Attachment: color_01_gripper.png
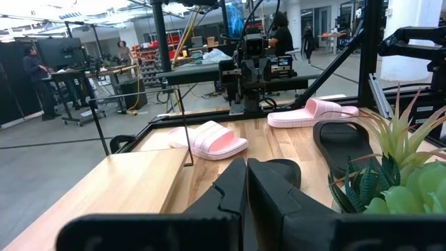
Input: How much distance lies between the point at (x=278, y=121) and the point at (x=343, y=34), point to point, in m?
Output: 4.46 m
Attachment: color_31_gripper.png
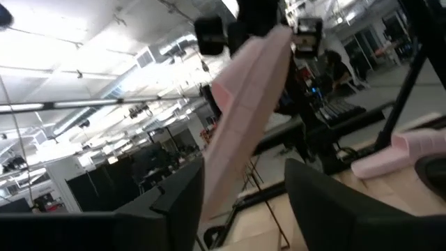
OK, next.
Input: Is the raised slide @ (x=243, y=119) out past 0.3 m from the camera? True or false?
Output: False
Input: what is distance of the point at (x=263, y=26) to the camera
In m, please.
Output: 0.29 m
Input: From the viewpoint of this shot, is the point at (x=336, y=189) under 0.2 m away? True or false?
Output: True
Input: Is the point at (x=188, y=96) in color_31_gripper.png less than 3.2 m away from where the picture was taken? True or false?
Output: False
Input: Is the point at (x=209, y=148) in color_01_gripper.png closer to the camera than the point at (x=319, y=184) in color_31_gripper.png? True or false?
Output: False
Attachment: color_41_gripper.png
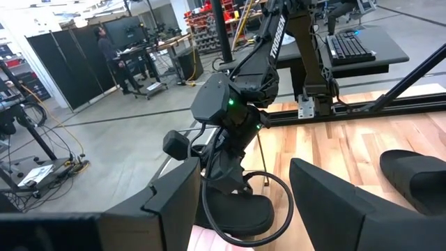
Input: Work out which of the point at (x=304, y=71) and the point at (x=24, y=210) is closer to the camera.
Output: The point at (x=304, y=71)
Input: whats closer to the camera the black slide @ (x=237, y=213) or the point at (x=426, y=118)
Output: The black slide @ (x=237, y=213)
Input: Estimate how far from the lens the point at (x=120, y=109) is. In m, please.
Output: 4.54 m
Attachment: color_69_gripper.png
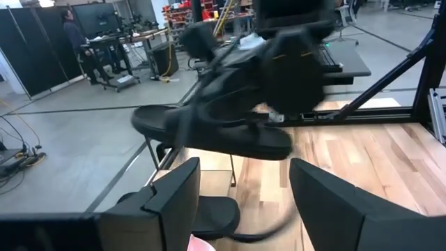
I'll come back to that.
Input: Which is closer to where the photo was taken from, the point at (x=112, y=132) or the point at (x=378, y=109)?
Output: The point at (x=378, y=109)
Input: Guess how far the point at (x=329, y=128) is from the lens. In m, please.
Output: 0.71 m
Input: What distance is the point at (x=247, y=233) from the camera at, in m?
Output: 0.45 m
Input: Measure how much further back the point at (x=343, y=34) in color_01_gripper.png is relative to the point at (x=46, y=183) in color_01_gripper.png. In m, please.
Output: 2.13 m
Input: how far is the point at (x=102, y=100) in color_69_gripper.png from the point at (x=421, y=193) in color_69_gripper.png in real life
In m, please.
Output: 4.54 m
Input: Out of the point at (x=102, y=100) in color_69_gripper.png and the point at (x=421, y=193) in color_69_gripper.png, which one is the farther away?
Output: The point at (x=102, y=100) in color_69_gripper.png
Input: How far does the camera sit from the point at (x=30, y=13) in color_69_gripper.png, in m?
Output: 4.34 m
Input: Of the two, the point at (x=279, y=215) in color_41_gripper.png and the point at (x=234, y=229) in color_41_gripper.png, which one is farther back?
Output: The point at (x=279, y=215) in color_41_gripper.png
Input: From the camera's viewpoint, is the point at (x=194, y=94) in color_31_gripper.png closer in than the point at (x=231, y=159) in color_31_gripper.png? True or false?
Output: False
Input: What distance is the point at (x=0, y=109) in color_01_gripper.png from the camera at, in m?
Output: 3.46 m
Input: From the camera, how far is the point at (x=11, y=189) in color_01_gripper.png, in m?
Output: 2.04 m
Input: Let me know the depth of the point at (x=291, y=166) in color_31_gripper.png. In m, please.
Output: 0.10 m
